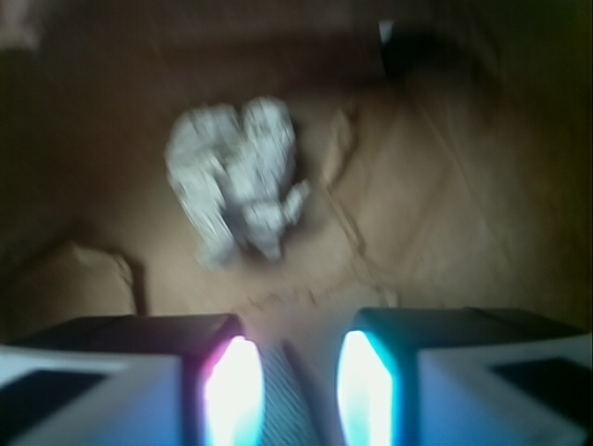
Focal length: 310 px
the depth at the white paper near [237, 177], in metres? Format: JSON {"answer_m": 0.120}
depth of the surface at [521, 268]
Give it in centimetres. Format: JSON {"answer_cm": 11.5}
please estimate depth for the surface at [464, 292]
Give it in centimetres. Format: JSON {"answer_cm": 11.9}
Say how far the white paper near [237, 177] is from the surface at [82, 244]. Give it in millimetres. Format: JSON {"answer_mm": 88}
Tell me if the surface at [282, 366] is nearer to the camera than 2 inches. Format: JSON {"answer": false}
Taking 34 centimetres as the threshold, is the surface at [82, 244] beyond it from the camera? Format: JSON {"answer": false}
